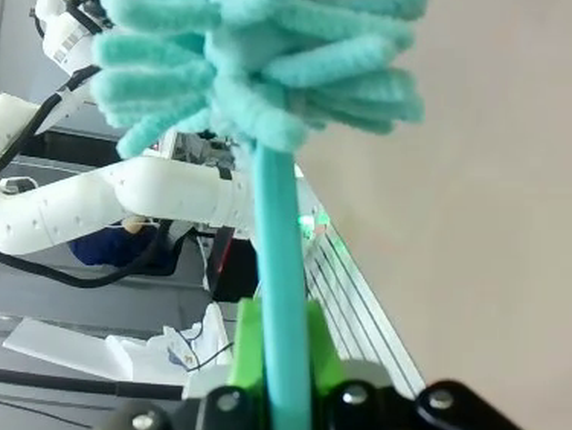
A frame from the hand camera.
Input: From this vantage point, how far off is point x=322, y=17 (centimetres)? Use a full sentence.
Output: Relative to the camera, point x=322, y=17 sits at a depth of 9.6 centimetres.
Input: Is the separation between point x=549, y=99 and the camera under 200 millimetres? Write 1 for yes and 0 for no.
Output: 0
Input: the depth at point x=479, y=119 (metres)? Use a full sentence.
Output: The distance between the lens and point x=479, y=119 is 0.452 metres.
